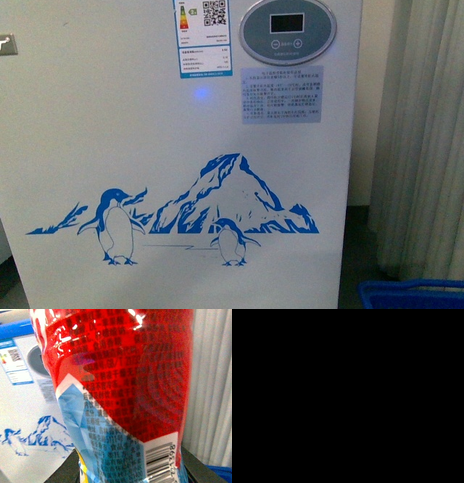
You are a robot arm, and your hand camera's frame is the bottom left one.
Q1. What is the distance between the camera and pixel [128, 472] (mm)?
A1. Somewhere near 63mm.

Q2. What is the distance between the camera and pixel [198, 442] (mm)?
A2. Somewhere near 714mm.

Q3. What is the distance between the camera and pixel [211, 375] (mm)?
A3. Somewhere near 538mm.

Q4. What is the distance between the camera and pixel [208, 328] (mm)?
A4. Somewhere near 482mm.

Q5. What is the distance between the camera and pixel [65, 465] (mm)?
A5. Somewhere near 69mm.

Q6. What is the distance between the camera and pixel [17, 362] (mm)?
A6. Somewhere near 332mm.

